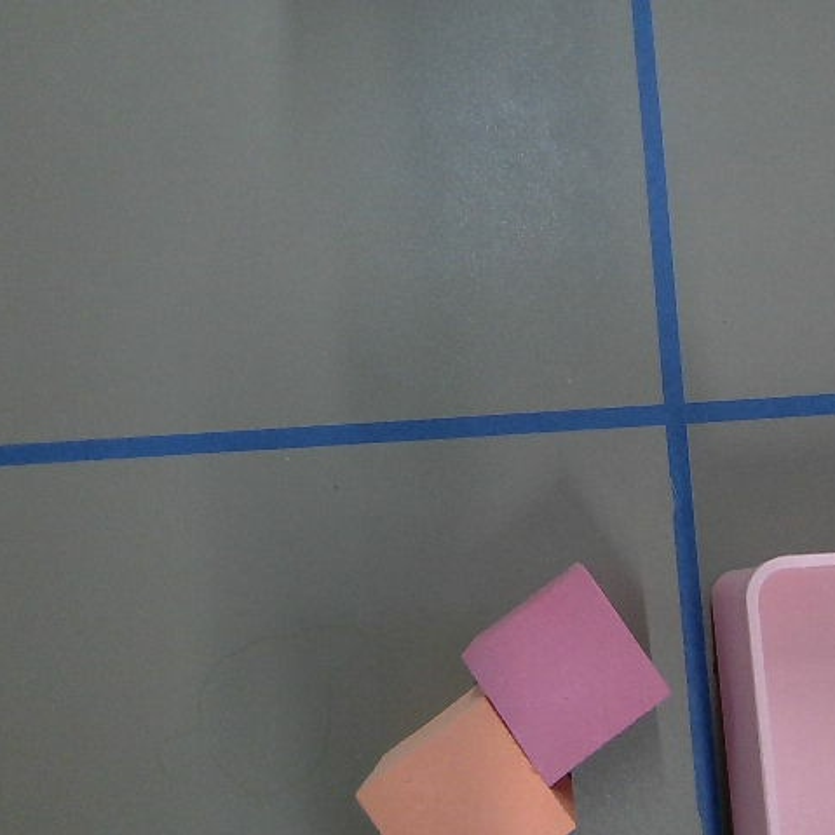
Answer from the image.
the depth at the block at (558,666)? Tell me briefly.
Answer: I'd say 312 mm.
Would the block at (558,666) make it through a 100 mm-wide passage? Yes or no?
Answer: Yes
